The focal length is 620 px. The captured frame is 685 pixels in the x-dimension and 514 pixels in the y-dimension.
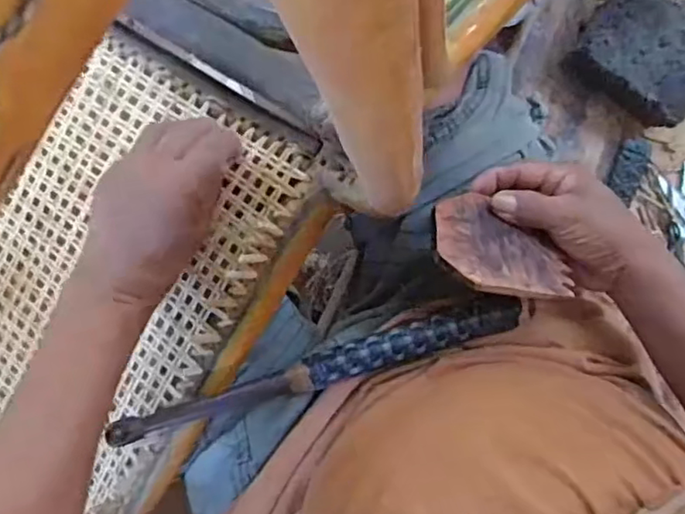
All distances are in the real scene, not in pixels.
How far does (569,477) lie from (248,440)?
0.222 metres

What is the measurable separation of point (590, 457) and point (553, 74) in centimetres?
39.3

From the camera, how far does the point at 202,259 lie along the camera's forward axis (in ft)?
1.439

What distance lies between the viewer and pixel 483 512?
1.041 ft

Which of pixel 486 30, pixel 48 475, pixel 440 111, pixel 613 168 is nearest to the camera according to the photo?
pixel 48 475

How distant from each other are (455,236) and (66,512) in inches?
11.07

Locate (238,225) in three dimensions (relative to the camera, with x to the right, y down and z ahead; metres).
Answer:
(-0.072, -0.022, 0.427)

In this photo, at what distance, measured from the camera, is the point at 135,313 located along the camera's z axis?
38.4cm

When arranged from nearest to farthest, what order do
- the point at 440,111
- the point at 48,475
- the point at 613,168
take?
the point at 48,475 < the point at 440,111 < the point at 613,168

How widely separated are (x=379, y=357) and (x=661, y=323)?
19.5 cm

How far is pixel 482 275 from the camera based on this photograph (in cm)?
39.8

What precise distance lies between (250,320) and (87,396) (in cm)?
11.5

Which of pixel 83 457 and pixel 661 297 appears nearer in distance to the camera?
pixel 83 457

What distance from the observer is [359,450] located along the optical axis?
377 millimetres

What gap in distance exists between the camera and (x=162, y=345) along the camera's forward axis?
451 millimetres

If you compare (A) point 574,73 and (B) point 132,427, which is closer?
(B) point 132,427

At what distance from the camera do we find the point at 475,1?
0.397 metres

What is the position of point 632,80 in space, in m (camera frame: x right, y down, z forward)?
(0.257, -0.156, 0.546)

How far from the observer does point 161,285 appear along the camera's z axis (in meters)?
0.393

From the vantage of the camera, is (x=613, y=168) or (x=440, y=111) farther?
(x=613, y=168)

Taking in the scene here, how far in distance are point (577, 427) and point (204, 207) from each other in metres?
0.267

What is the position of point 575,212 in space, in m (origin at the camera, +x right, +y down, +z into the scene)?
(0.156, -0.030, 0.412)

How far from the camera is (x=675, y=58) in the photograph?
21.69 inches
